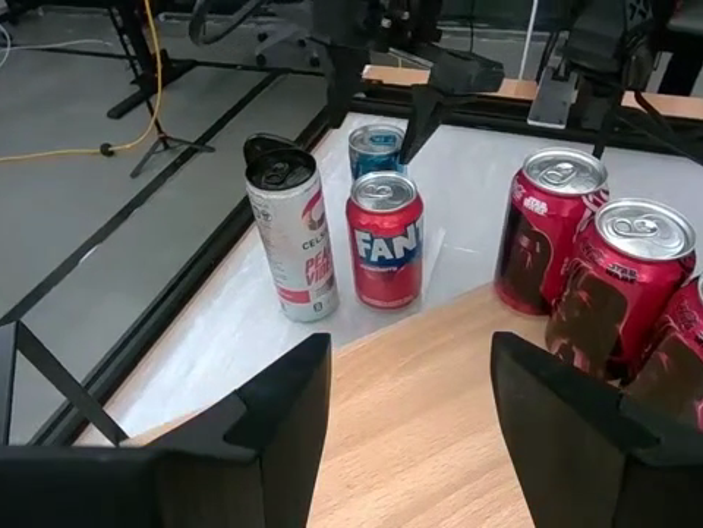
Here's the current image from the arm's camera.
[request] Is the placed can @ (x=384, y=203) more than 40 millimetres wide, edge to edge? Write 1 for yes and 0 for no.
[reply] 1
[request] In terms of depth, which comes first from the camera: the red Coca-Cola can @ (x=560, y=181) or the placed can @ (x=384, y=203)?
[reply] The red Coca-Cola can is closer.
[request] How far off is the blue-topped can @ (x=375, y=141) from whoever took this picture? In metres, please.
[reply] Maybe 0.42 metres.
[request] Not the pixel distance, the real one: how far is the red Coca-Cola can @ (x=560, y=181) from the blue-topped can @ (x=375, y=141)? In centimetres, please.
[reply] Around 17 centimetres.
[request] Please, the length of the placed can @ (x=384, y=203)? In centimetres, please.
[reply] I'd say 12 centimetres.
